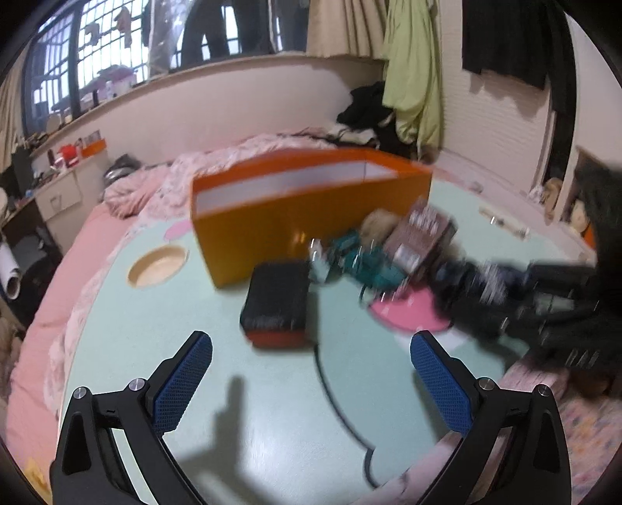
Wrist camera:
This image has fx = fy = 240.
**Question:** If you measured from the camera, would the spot at [116, 357] or the spot at [356, 222] be closer?
**Answer:** spot at [116, 357]

**Question:** Between the spot at [482, 312] and the spot at [471, 110], which is further from where the shot was taken?
**Answer:** spot at [471, 110]

**Question:** What depth would a depth sensor at the camera report for the spot at [481, 141]? Measure in cm. Number only.
**Answer:** 77.5

**Question:** Which would the camera see as farther away: the spot at [366, 244] or the spot at [446, 195]?
**Answer:** spot at [446, 195]

**Question:** Measure the straight-line distance from the spot at [116, 357] to the spot at [481, 141]. Measure in cm. Number only.
**Answer:** 128.4

